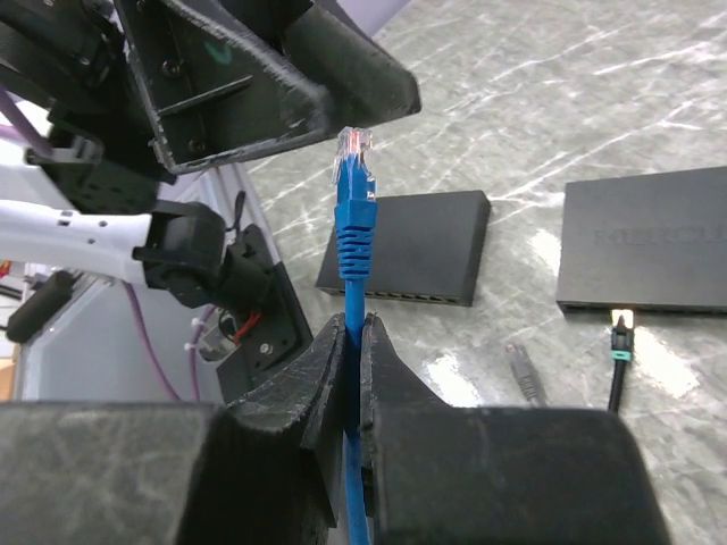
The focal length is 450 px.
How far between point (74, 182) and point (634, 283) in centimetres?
37.3

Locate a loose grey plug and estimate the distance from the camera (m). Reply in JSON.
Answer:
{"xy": [523, 370], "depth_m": 0.332}

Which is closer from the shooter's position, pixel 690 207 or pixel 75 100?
pixel 75 100

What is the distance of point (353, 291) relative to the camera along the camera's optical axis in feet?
0.43

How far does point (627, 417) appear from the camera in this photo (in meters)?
0.29

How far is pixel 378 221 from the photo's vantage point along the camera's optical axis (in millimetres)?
438

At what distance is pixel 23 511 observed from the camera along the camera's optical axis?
30 millimetres

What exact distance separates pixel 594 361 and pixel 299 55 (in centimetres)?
27.2

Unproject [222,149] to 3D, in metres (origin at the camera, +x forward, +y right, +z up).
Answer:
(0.174, -0.059, 0.047)

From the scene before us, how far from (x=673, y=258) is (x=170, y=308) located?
0.58 m

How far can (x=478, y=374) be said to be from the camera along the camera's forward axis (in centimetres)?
35.1

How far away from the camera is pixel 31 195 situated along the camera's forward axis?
0.996ft

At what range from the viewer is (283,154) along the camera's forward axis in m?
0.62

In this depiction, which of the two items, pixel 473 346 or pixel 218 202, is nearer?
pixel 473 346

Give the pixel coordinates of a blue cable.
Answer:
[354,244]

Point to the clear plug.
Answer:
[353, 148]

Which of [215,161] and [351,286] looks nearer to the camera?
[351,286]

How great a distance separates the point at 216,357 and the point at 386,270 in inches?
9.58

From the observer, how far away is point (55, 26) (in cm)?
21.1

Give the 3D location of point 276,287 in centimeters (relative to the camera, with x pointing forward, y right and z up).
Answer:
(50.3, -10.7, -2.0)
